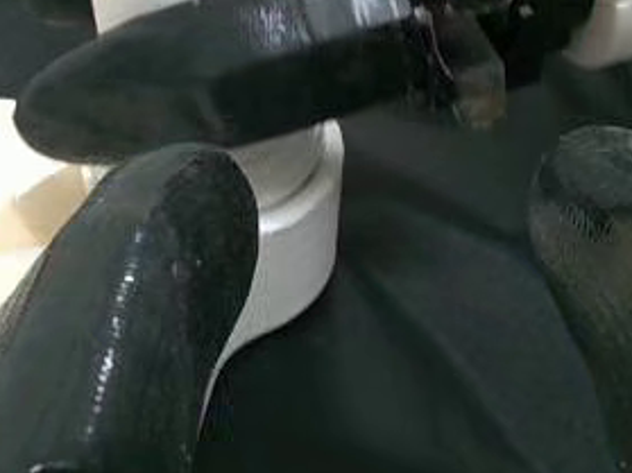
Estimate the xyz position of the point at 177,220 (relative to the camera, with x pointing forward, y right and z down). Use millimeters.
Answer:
(78, -12, -1)

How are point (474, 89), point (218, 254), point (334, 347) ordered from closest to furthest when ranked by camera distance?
point (218, 254) → point (474, 89) → point (334, 347)

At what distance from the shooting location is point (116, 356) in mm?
64

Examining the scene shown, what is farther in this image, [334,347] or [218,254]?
[334,347]

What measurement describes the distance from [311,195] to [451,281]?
0.153 feet

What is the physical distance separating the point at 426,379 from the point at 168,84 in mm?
86

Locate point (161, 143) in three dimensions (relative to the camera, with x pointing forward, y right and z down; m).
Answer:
(0.143, -0.024, -0.015)

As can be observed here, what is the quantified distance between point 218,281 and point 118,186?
0.51 inches

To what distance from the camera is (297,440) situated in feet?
0.598

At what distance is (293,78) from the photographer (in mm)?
138

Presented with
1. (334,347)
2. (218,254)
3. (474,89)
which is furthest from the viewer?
(334,347)

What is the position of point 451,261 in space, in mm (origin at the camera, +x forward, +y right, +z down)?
(212, 31, 5)

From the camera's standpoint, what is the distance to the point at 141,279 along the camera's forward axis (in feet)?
0.228

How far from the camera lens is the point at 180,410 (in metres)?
0.071

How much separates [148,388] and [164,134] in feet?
0.269

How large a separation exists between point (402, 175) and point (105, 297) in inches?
6.65

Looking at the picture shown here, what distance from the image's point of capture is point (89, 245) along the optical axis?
7.3cm

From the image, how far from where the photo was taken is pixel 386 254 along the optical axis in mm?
213

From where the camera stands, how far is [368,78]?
14.1cm

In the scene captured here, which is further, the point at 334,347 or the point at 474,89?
the point at 334,347

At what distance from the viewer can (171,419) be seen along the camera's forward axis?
6.8 cm

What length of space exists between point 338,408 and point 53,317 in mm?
126
